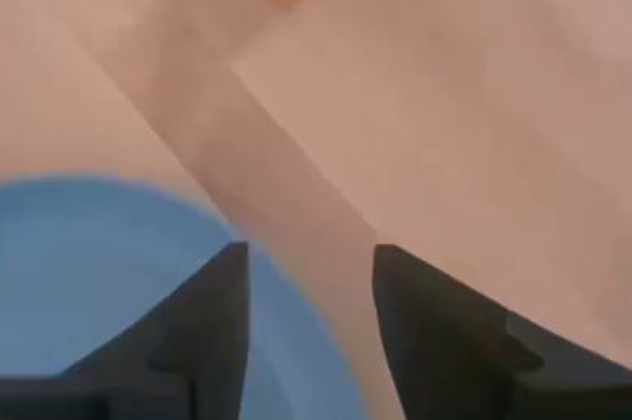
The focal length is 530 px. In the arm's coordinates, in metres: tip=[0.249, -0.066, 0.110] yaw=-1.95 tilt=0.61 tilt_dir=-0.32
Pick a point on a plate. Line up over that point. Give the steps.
Plate: pixel (5, 280)
Going straight down, the gripper lands at: (313, 300)
Offset right in the image ≈ -0.134 m
Offset up in the image ≈ 0.008 m
Image right, in the arm's axes = (cos(yaw), sin(yaw)) = (cos(-1.95), sin(-1.95)) = (-0.370, -0.929)
Image up, in the arm's axes = (-sin(yaw), cos(yaw)) = (0.929, -0.370)
Move = offset right · image right + offset up · image up = -0.134 · (-0.370, -0.929) + 0.008 · (0.929, -0.370) = (0.057, 0.122) m
Goal = tip + move = (0.249, -0.066) + (0.057, 0.122) = (0.306, 0.056) m
Distance to move = √(0.057² + 0.122²) = 0.135 m
Lined up before the move (within 0.02 m)? 0.135 ≥ 0.02, so no
